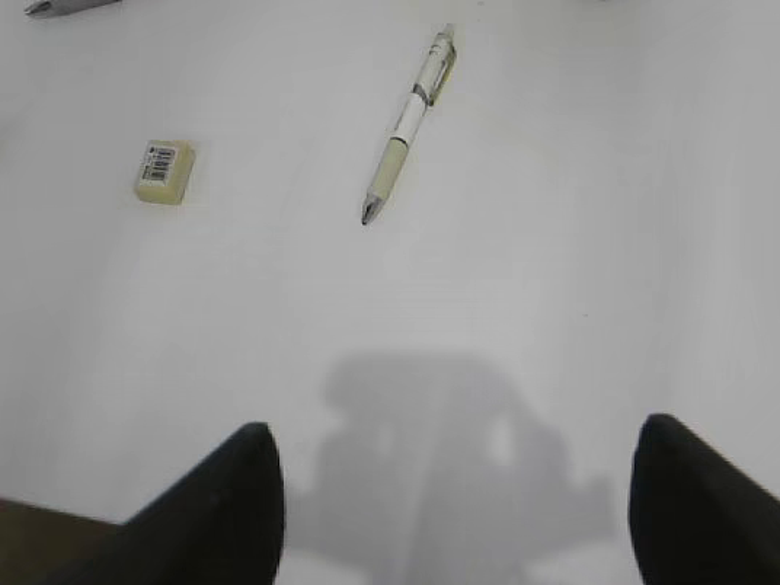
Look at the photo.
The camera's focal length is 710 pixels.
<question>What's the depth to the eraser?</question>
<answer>367 millimeters</answer>
